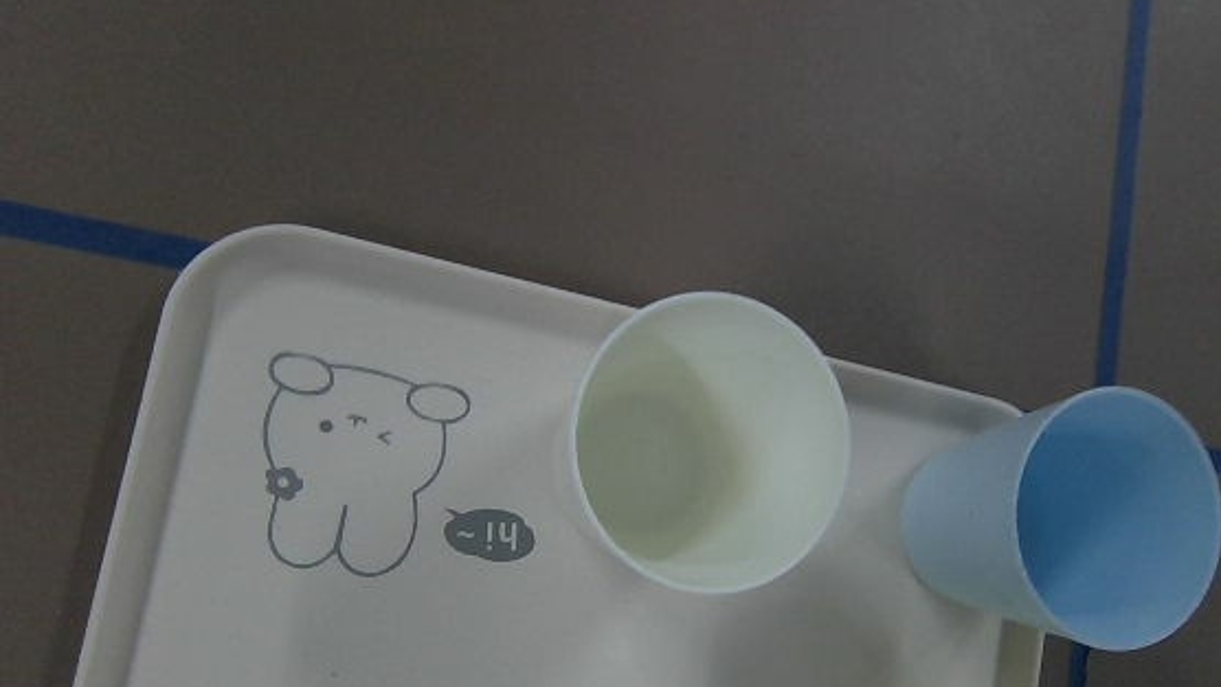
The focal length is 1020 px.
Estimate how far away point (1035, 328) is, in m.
0.40
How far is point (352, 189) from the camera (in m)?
0.32
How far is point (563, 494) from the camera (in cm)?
33.1
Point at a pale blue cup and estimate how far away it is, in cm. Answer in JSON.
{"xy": [1070, 519], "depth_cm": 36.0}
